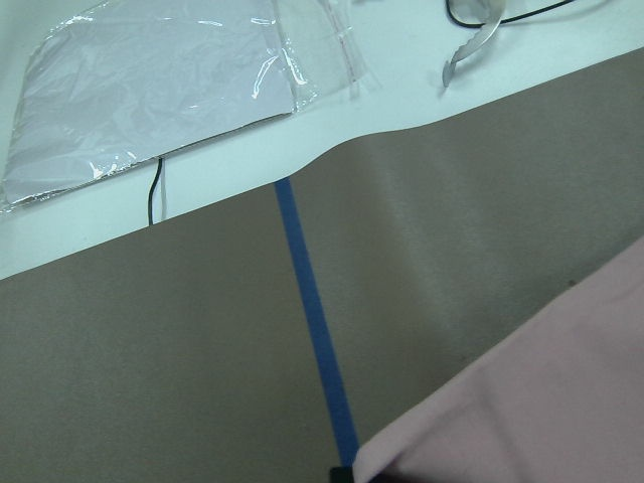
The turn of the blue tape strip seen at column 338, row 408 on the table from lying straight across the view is 76 degrees.
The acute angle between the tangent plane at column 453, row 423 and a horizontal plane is 22 degrees.
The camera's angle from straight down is 33 degrees.
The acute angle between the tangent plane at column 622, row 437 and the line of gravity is 83 degrees.
